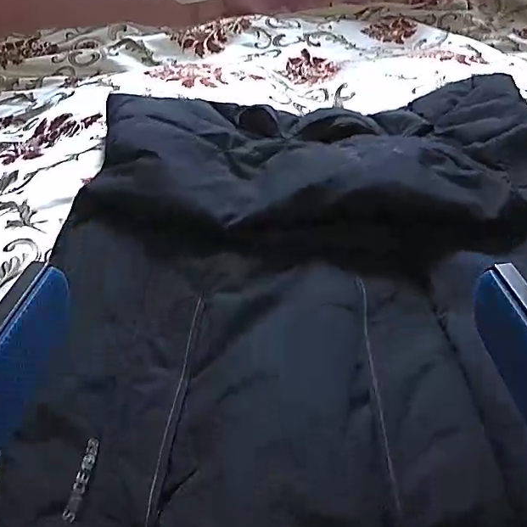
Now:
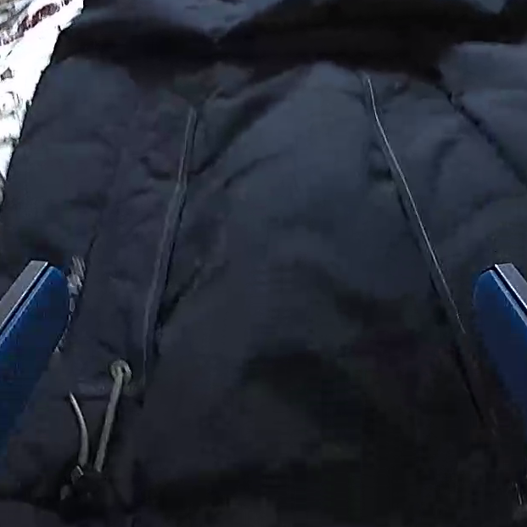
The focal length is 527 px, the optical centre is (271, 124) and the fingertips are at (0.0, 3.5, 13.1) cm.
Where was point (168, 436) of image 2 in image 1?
out of view
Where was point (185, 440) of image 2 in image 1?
out of view
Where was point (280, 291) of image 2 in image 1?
[263, 501]
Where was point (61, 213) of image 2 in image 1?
[76, 394]
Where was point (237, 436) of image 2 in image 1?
out of view
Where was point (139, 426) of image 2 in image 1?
out of view
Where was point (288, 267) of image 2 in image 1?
[271, 481]
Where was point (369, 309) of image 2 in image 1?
out of view
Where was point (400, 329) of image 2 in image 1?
out of view
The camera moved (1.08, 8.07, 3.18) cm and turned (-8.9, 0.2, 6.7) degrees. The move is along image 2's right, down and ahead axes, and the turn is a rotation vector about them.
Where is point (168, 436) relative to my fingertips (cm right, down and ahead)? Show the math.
Same point in image 1: out of view, so can't triangulate
Depth: about 14.5 cm
Right of the camera: about -3.3 cm
Down from the camera: about 10.0 cm
From the fingertips = (right, down, depth) - fingertips = (-3.3, 10.0, 14.5) - (0.0, 3.5, 13.1) = (-3.3, 6.5, 1.4) cm
Between the fingers? no
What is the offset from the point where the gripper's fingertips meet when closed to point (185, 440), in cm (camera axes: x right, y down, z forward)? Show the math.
Same point in image 1: out of view, so can't triangulate
Depth: about 14.3 cm
Right of the camera: about -2.7 cm
Down from the camera: about 10.0 cm
From the fingertips = (right, down, depth) - fingertips = (-2.7, 10.0, 14.3) - (0.0, 3.5, 13.1) = (-2.7, 6.5, 1.2) cm
Between the fingers? no
